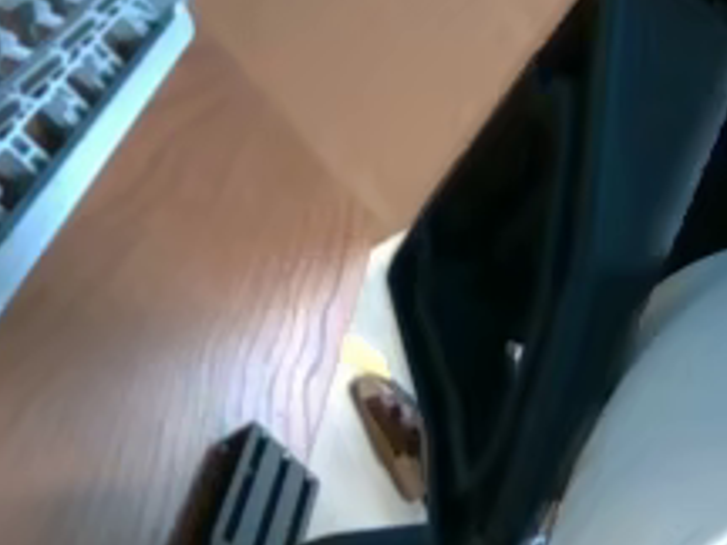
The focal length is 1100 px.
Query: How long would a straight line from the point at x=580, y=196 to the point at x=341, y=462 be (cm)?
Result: 64.7 centimeters.
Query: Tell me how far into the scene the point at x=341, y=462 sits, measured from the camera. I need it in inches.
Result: 29.5 inches.
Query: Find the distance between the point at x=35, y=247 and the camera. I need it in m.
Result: 0.580 meters.
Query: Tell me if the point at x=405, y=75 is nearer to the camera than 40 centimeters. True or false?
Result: False.
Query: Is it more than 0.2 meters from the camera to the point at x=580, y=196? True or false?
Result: False.
